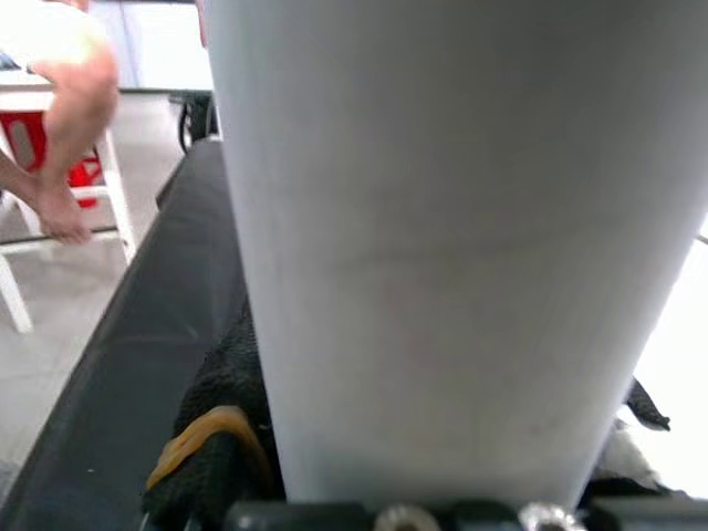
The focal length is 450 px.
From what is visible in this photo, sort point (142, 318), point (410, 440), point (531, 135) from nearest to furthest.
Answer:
point (531, 135), point (410, 440), point (142, 318)

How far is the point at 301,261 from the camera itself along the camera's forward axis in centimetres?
5.6

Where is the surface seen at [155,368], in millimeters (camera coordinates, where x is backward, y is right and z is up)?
(-220, -100, -54)

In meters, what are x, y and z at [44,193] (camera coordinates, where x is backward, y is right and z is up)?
(-1.001, -0.704, 0.152)

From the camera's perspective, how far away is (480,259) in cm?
5.1

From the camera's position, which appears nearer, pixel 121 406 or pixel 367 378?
pixel 367 378

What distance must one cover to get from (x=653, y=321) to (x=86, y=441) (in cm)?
20.7

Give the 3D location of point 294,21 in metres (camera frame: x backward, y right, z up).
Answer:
(-0.044, -0.006, 0.023)

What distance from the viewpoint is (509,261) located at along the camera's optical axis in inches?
2.00

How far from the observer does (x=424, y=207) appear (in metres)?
0.049

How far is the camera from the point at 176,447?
0.063m

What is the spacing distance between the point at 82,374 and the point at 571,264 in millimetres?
232

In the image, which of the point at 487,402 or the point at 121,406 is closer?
the point at 487,402

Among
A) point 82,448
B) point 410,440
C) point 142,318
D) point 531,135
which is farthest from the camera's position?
point 142,318

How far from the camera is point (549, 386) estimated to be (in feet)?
0.199

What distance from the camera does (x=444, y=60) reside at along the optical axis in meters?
0.042

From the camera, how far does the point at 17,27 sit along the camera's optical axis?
86.6 centimetres

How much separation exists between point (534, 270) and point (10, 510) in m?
0.202

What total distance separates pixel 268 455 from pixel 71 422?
0.557 feet

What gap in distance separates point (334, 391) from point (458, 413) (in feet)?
0.058

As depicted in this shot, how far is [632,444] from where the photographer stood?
0.229 feet

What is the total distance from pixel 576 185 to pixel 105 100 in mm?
1073

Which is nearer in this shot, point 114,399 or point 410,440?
point 410,440
